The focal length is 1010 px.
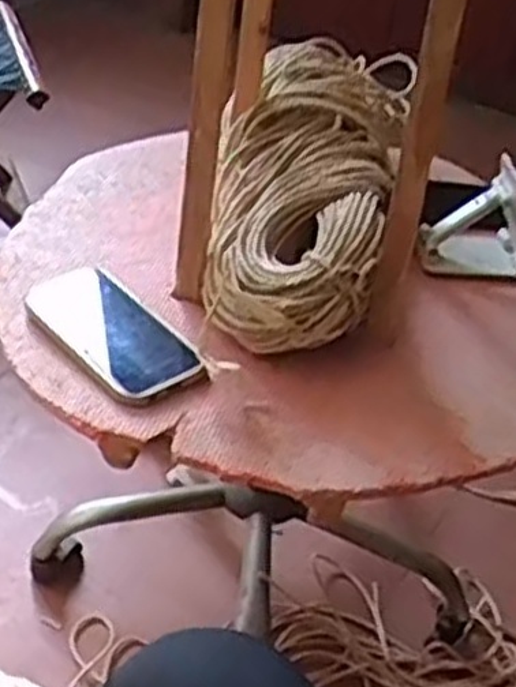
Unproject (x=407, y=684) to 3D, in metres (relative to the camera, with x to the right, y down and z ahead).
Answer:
(0.154, 0.352, 1.042)

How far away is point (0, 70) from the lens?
1.37 metres

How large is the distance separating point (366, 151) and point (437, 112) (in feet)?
0.66

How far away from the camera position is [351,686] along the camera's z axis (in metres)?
1.03

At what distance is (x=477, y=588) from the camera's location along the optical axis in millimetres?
1161

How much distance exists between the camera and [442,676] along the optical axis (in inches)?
41.31

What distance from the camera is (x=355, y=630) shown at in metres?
1.08

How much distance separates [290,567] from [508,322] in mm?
414

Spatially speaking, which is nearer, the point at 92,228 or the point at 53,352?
the point at 53,352

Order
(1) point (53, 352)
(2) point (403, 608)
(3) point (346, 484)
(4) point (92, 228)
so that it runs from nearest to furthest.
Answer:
1. (3) point (346, 484)
2. (1) point (53, 352)
3. (4) point (92, 228)
4. (2) point (403, 608)

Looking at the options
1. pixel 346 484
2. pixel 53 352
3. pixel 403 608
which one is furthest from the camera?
pixel 403 608

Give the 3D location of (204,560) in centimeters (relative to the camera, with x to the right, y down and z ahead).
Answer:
(-5.9, 24.0, 110.7)

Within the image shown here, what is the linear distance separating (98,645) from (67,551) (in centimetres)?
12.0

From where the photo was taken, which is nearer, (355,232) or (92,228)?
(355,232)

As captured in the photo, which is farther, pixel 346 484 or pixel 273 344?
pixel 273 344

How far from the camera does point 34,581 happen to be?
1.08m

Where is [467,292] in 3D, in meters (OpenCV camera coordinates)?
(0.185, -0.045, 0.915)

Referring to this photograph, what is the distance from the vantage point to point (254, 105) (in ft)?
3.01

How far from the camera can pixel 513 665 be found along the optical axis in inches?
42.33

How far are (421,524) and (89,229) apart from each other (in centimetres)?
57.9

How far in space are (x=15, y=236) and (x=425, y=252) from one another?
37.3cm

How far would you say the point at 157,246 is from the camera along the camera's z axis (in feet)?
2.97

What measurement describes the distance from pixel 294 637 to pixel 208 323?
413mm
